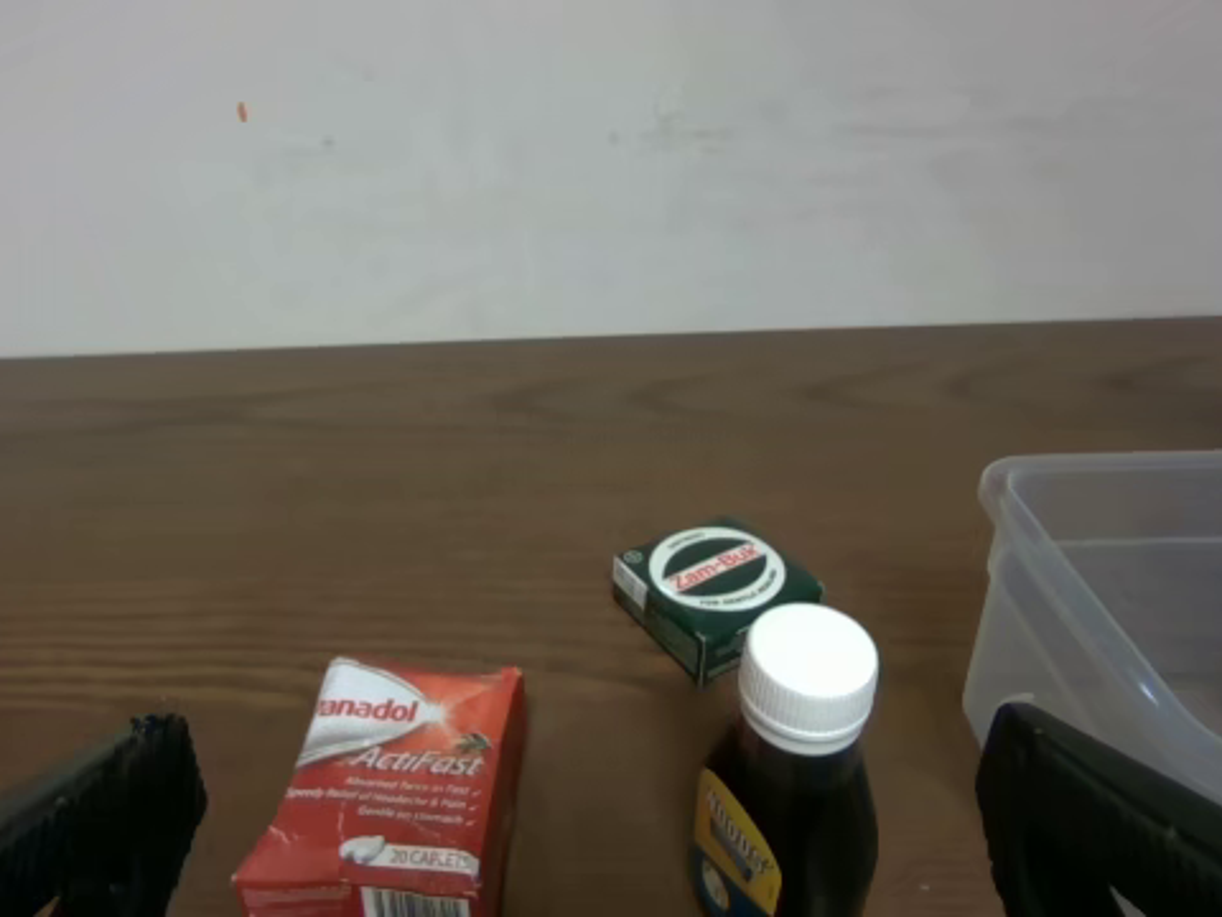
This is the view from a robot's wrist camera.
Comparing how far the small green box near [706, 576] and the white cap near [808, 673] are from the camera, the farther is the small green box.
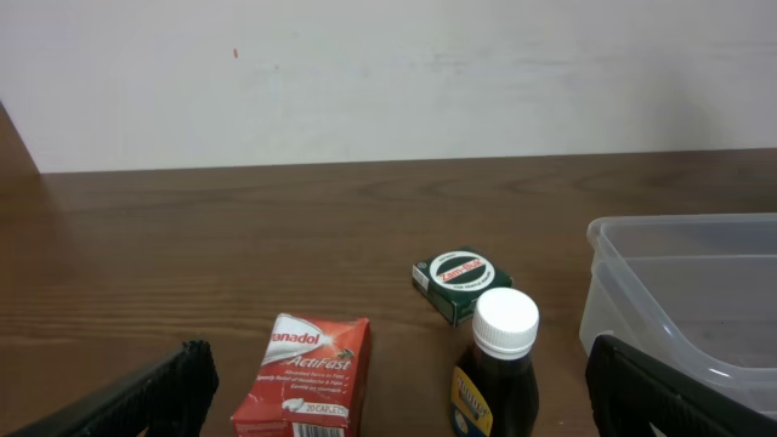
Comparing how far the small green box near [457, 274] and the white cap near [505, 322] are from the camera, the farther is the small green box.
